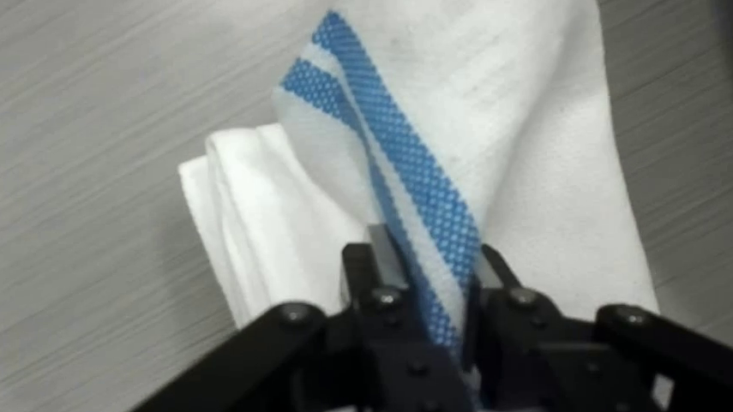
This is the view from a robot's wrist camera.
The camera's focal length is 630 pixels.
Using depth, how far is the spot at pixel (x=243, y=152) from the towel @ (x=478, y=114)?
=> 6.7 cm
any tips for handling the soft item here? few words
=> Grip a fold, lift slowly
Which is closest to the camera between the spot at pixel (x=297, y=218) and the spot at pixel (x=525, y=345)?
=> the spot at pixel (x=525, y=345)
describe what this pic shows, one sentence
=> A black gripper is holding a folded white cloth with blue stripes above a grey wood-grain surface.
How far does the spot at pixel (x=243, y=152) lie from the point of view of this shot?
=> 17.9 cm
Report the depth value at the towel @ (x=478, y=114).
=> 15.4 cm
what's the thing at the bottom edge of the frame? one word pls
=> Gripper
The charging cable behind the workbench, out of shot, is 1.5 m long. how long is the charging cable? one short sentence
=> The charging cable is 1.5 m long.
